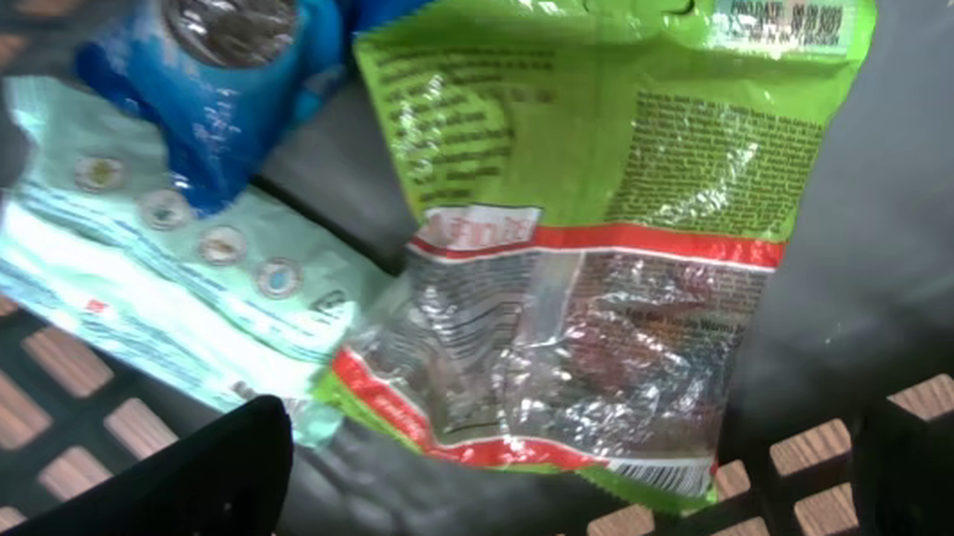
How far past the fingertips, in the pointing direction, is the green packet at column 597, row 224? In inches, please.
2.8 inches
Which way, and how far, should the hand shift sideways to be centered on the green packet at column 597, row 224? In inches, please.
0.4 inches right
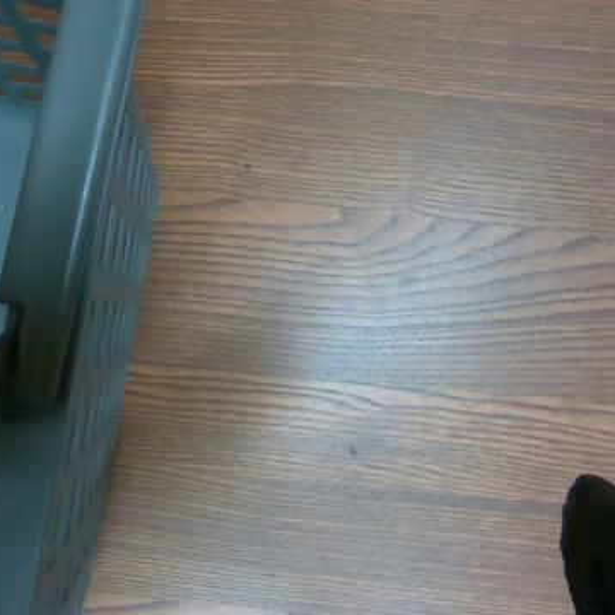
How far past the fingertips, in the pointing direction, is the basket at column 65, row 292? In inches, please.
2.6 inches
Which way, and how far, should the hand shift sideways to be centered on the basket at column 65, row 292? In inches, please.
2.1 inches left
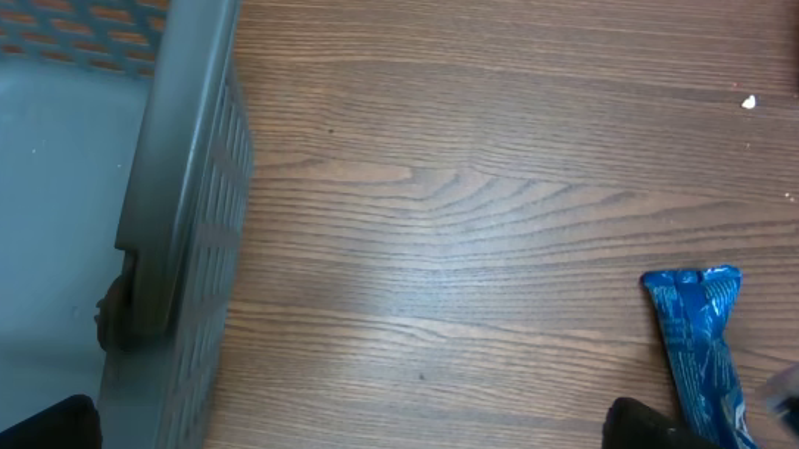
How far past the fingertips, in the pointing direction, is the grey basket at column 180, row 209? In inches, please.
2.8 inches
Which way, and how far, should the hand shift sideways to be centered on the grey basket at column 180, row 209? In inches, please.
2.1 inches left
